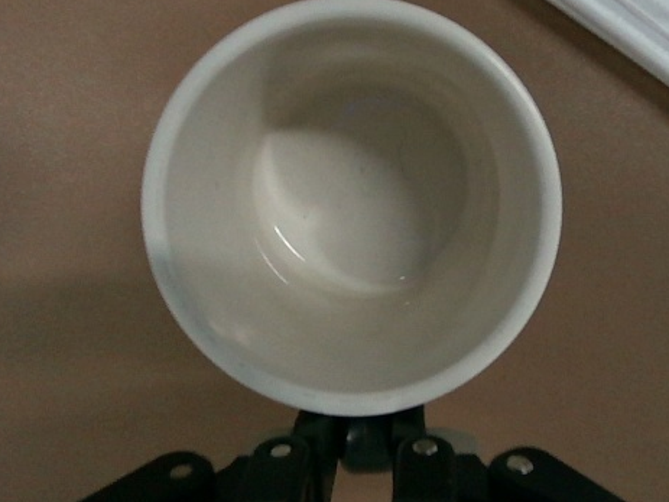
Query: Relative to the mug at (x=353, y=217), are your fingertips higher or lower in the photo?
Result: lower
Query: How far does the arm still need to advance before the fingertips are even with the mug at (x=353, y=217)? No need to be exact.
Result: 3 cm
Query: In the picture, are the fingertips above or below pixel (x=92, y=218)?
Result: below
